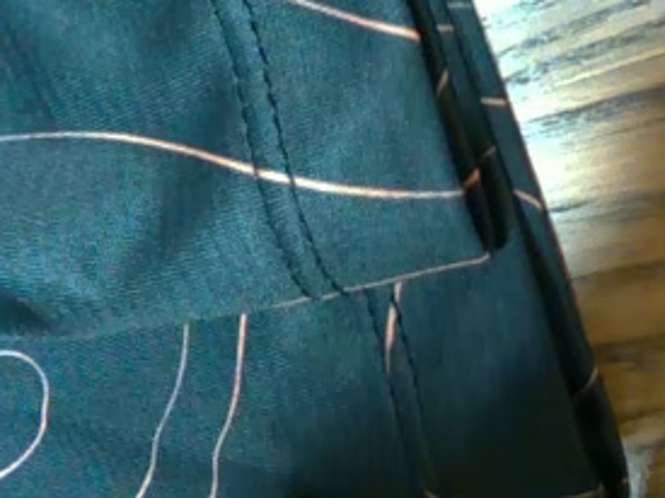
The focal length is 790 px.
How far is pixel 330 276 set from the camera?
95 mm

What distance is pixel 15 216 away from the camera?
10.4 centimetres

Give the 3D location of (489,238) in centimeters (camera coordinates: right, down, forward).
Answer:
(1.9, -0.1, 9.0)

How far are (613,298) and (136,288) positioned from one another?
0.058 m

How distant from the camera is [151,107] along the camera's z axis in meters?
0.097

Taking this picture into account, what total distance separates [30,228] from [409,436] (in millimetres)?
53

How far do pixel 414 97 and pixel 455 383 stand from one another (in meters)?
0.035

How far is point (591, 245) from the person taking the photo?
3.49 inches

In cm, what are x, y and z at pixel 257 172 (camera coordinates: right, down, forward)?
(-0.8, -0.9, 9.4)

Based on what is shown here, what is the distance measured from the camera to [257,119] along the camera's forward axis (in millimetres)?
93

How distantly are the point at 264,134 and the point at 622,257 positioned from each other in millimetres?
44

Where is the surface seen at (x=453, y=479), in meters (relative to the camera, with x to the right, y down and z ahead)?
(0.016, 0.030, 0.099)

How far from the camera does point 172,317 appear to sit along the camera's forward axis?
0.104 meters

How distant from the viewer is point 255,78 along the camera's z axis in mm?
92

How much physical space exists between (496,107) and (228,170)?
0.032 m

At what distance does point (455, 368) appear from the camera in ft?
0.314

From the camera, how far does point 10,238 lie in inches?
4.08

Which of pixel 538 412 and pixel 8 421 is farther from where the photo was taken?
pixel 8 421

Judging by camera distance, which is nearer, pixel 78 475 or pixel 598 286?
pixel 598 286

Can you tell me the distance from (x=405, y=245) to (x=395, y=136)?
0.013 meters

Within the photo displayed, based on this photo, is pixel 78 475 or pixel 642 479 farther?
pixel 78 475
